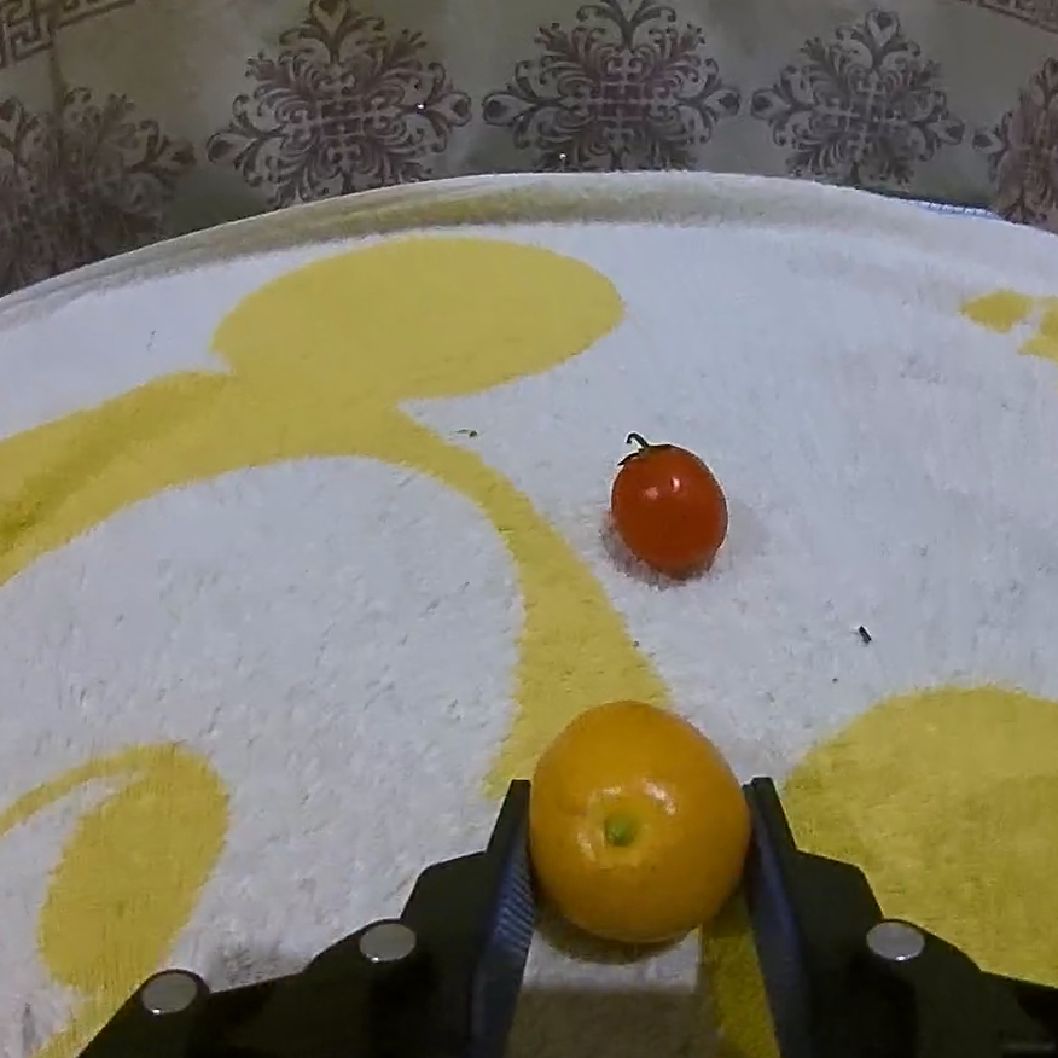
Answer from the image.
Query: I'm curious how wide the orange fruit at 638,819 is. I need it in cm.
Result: 3.1 cm
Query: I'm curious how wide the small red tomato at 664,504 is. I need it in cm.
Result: 2.6 cm
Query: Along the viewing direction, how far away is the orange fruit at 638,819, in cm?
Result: 9.3 cm
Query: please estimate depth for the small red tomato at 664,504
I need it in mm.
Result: 158 mm
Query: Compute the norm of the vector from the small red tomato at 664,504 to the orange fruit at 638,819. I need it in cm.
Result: 8.1 cm
